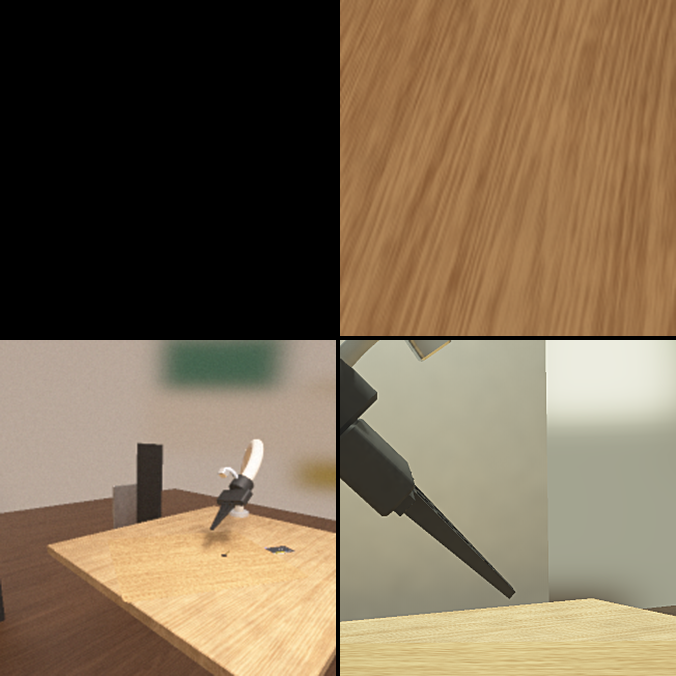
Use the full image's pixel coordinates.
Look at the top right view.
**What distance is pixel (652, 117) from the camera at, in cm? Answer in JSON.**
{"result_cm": 28.6}

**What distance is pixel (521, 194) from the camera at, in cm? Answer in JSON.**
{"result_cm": 28.0}

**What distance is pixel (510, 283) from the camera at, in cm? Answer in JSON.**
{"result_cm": 26.2}

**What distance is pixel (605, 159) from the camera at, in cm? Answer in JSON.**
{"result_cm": 28.0}

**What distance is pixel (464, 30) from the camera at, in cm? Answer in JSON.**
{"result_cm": 33.0}

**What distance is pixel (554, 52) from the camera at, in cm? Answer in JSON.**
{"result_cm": 31.3}

